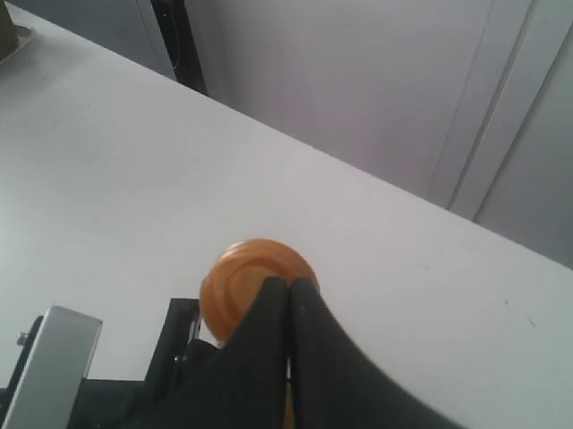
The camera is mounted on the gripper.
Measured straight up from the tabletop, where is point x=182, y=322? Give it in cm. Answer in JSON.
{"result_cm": 13.6}
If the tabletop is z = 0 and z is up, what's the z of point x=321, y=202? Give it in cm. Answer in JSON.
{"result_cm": 0.0}
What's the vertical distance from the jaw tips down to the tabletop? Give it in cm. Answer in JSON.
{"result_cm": 26.7}
